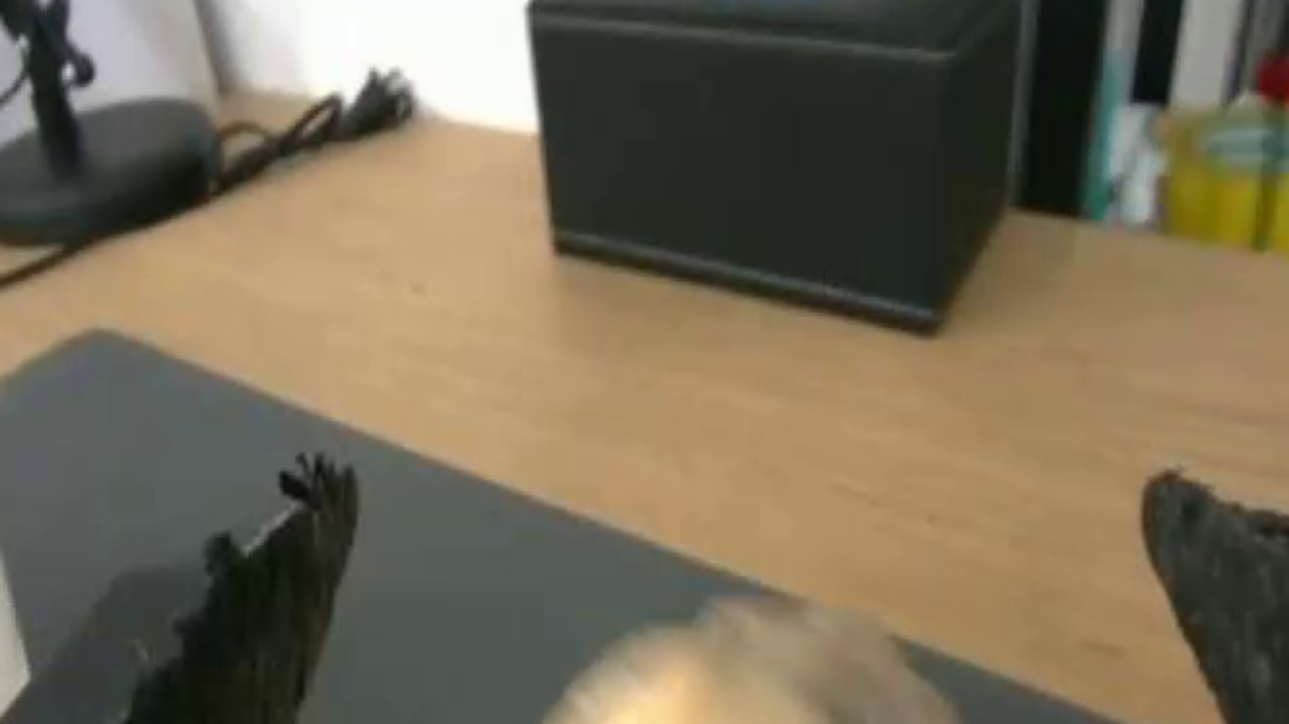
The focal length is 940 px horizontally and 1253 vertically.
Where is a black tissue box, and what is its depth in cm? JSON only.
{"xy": [775, 142], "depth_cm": 40.9}
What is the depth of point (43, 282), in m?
0.53
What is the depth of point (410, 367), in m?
0.42
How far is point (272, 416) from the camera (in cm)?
39.6
